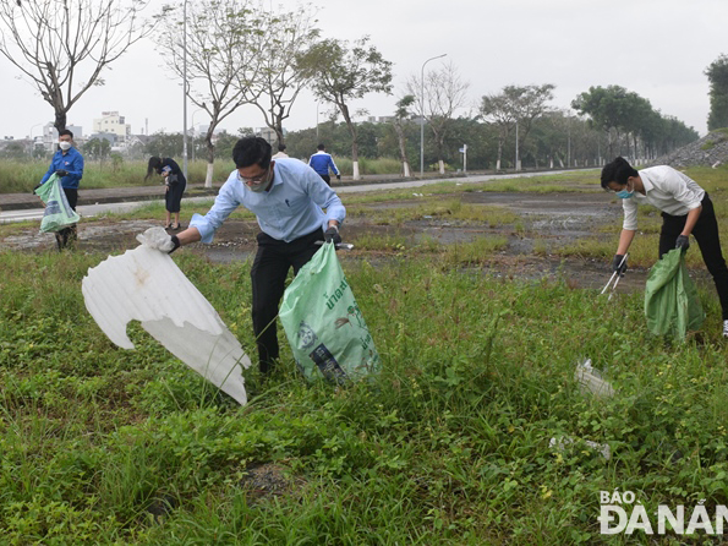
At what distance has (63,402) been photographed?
3.98 metres

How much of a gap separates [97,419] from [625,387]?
2.46 meters

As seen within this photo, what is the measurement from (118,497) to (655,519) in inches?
78.7

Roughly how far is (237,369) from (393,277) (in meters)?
2.88

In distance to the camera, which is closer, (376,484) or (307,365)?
(376,484)

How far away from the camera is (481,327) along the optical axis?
14.7ft

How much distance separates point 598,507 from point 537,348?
1422 mm

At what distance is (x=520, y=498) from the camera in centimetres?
296

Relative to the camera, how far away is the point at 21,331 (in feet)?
16.9

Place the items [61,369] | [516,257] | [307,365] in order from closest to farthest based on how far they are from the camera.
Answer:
[307,365] < [61,369] < [516,257]

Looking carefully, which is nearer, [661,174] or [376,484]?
[376,484]

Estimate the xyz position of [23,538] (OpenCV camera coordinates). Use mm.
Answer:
(-1203, 937, 2757)

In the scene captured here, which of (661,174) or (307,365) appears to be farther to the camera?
(661,174)

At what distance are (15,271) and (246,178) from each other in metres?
3.61

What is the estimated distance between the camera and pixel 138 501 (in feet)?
9.84

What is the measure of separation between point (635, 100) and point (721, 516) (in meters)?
81.9

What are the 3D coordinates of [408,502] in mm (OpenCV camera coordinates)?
(167, 869, 2925)

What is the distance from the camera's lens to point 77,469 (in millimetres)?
3133

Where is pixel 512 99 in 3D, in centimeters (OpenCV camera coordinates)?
(1315, -1537, 6840)

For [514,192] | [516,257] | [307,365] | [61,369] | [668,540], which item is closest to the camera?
[668,540]

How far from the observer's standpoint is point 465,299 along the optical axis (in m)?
5.55

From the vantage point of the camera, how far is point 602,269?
817 centimetres

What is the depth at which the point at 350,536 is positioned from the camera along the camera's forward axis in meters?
2.68
